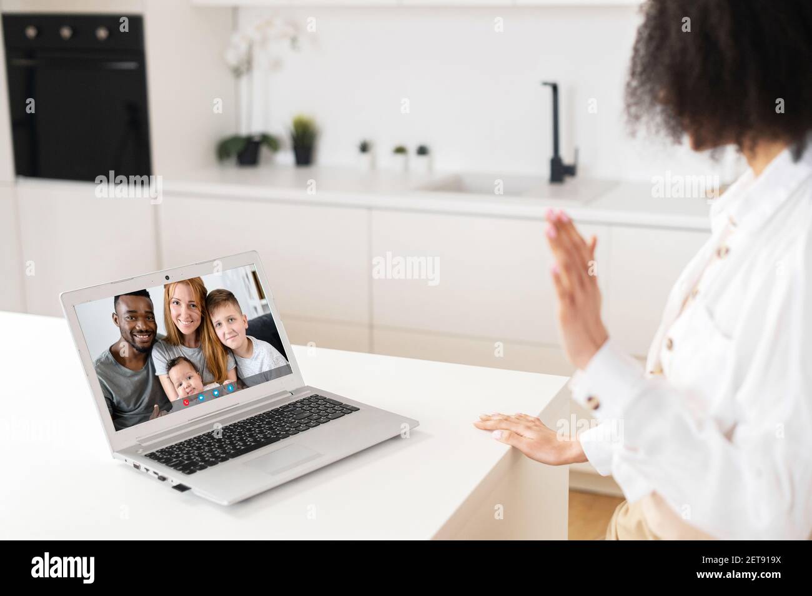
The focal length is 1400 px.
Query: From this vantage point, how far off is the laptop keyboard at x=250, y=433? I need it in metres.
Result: 1.811 m.
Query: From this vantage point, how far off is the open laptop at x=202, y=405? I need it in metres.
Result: 1.844 m.
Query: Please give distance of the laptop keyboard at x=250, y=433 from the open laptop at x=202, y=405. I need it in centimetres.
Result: 8.2 cm.
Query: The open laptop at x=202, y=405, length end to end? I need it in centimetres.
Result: 42.5 cm.
